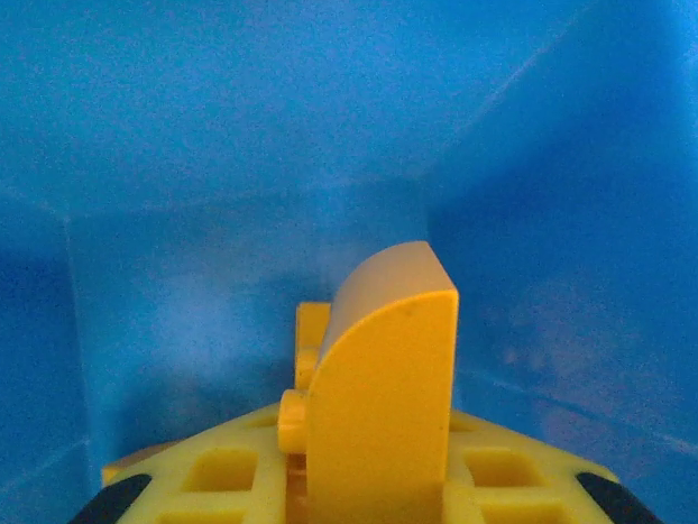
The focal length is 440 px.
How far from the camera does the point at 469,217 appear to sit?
0.129 m

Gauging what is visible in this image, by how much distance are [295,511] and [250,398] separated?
8.5 cm

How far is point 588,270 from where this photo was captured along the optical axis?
0.278 feet

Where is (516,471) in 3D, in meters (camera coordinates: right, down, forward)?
(0.027, 0.033, 0.069)

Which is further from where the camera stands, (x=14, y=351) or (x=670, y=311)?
(x=14, y=351)

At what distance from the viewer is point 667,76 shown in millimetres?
65

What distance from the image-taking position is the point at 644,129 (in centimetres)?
6.9

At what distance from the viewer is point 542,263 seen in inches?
3.88

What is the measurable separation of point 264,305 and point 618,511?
0.394ft

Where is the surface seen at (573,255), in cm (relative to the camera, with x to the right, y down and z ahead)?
(4.6, -0.1, 8.8)

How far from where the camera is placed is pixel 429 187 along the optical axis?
6.08 inches

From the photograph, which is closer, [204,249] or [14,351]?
[14,351]

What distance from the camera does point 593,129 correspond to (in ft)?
0.261

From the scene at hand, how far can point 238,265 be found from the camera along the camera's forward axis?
0.505 ft

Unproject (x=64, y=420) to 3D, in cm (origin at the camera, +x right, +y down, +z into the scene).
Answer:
(-8.9, 4.9, 13.7)

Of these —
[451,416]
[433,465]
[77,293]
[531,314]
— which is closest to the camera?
[433,465]

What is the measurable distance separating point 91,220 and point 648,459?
0.163 metres

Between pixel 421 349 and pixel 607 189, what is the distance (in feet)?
0.161

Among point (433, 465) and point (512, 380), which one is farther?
point (512, 380)

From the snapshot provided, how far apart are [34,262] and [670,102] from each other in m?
0.160

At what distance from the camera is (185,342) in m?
0.149

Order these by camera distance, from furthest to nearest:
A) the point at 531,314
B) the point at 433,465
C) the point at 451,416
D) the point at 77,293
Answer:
the point at 77,293
the point at 531,314
the point at 451,416
the point at 433,465

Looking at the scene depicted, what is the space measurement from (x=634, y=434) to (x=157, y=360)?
13.5 cm
